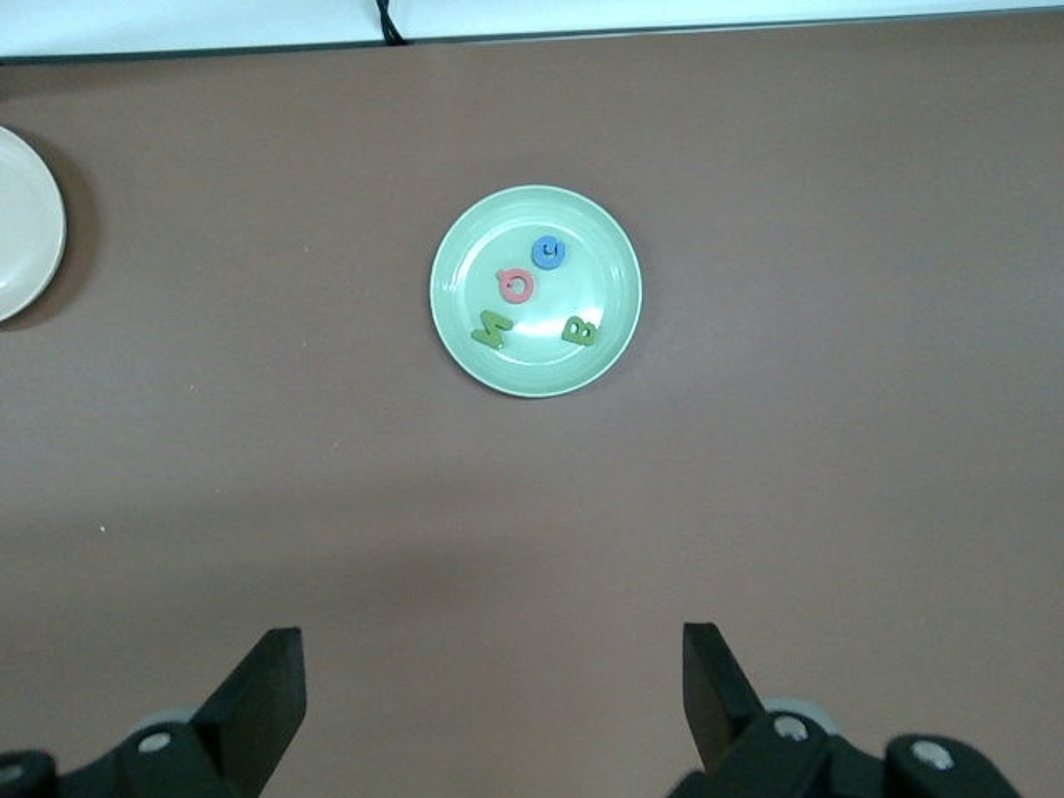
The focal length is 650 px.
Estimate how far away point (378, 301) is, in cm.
62.0
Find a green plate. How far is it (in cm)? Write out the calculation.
Position in the image: (537, 283)
Edge pixels: (431, 291), (640, 291)
Apparent size = 640 - 431 = 209 px
Physical size ≈ 19.6 cm
Depth = focal length × physical size / apparent size = 650 × 19.6 / 209 = 61.0 cm
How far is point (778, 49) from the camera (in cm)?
62.6
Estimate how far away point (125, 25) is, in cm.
60.8
